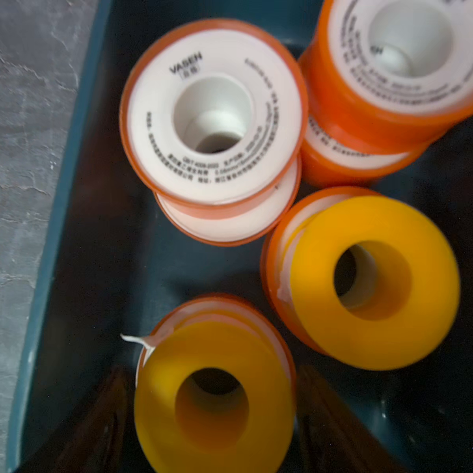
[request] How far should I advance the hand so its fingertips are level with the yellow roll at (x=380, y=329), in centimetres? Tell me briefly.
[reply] Around 0.8 cm to go.
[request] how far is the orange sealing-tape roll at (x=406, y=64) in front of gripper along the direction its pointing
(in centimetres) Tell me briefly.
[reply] About 6.5 cm.
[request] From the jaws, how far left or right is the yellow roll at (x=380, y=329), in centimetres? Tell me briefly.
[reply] Close to 6.2 cm to the right.
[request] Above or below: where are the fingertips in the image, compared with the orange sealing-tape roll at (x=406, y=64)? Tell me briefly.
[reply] The fingertips appear below the orange sealing-tape roll at (x=406, y=64) in the image.
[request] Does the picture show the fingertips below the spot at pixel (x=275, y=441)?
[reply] No.
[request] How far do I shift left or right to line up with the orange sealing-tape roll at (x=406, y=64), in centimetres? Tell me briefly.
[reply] 8.2 cm to the right, approximately.
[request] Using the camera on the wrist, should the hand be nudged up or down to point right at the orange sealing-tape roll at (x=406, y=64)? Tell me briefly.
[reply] Move up in the image.
